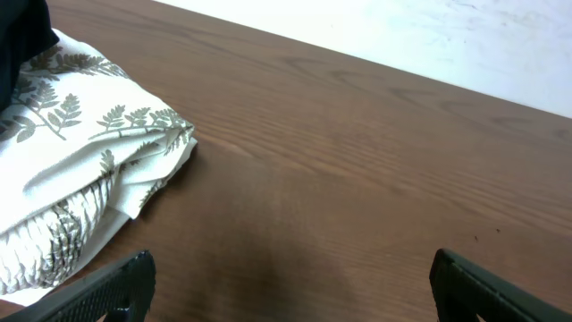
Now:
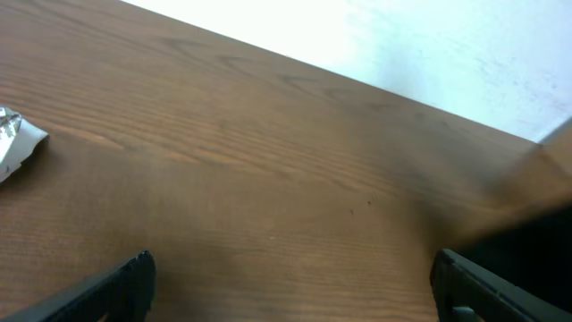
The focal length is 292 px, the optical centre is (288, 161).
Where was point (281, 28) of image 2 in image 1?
[394, 40]
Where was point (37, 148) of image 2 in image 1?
[192, 153]
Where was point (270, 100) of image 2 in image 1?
[382, 114]
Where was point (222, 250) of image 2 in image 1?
[339, 261]
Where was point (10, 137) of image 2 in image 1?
[184, 143]
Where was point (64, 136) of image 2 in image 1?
[208, 144]
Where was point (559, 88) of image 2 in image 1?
out of view
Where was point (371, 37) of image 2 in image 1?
[499, 42]
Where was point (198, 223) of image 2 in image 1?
[316, 231]
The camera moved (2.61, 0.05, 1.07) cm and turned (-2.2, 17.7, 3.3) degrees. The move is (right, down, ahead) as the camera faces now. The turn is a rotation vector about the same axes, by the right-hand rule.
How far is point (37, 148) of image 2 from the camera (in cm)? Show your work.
Match in image 1: (192, 153)
Lens distortion: small
Without the rotation = (192, 153) rotated by (2.2, -17.7, -3.3) degrees = (76, 149)
Disparity in x = 76 - 37 = 39 px
Pixels from centre = 76 - 288 = -212 px
Depth = (focal length * move right - pixels from centre * move ahead) / disparity = (292 * 2.61 - (-212) * 1.07) / 39 = (762.12 - (-226.84)) / 39 = 988.96 / 39 = 25.4 cm
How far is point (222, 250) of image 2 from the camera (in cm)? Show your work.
Match in image 1: (339, 261)
Lens distortion: small
Without the rotation = (339, 261) rotated by (2.2, -17.7, -3.3) degrees = (253, 247)
Disparity in x = 253 - 222 = 31 px
Pixels from centre = 253 - 288 = -35 px
Depth = (focal length * move right - pixels from centre * move ahead) / disparity = (292 * 2.61 - (-35) * 1.07) / 31 = (762.12 - (-37.45)) / 31 = 799.57 / 31 = 25.8 cm
